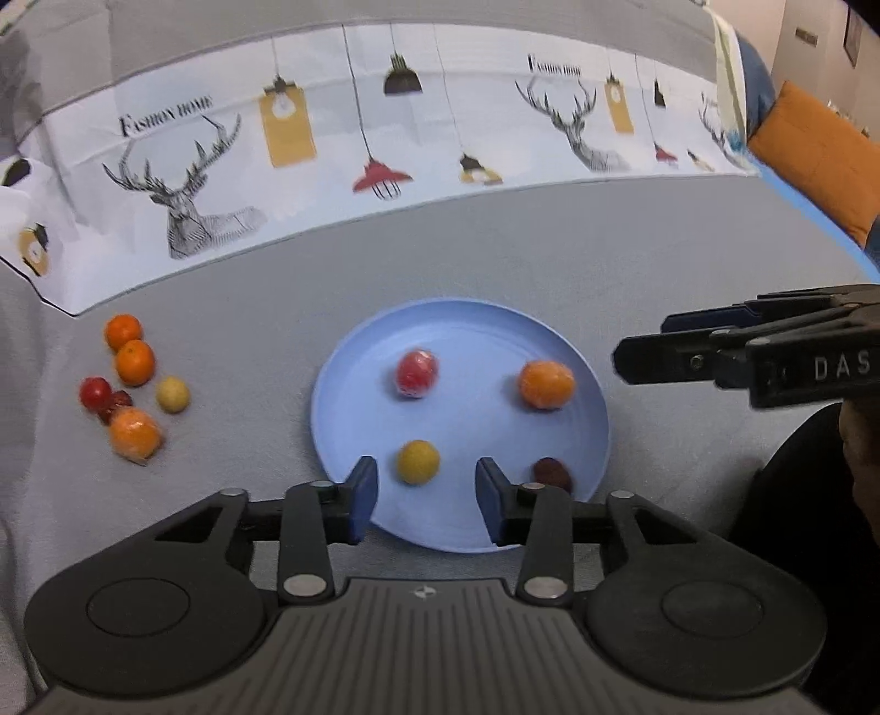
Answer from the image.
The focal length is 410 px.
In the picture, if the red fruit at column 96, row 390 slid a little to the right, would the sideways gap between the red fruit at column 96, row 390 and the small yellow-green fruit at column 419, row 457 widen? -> no
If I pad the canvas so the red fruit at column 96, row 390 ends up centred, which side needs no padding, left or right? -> right
